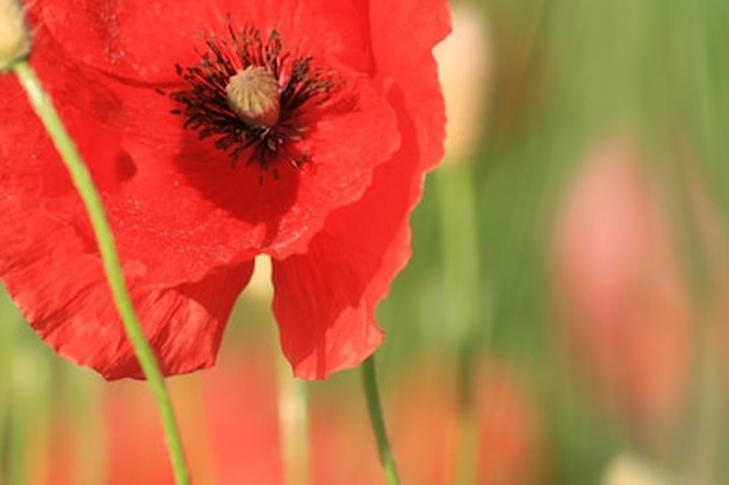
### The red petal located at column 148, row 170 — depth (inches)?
11.9 inches

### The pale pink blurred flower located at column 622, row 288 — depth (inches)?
17.1 inches

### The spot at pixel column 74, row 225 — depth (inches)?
11.0 inches

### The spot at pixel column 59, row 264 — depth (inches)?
11.0 inches

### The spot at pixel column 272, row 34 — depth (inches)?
12.1 inches

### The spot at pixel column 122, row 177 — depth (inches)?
11.8 inches

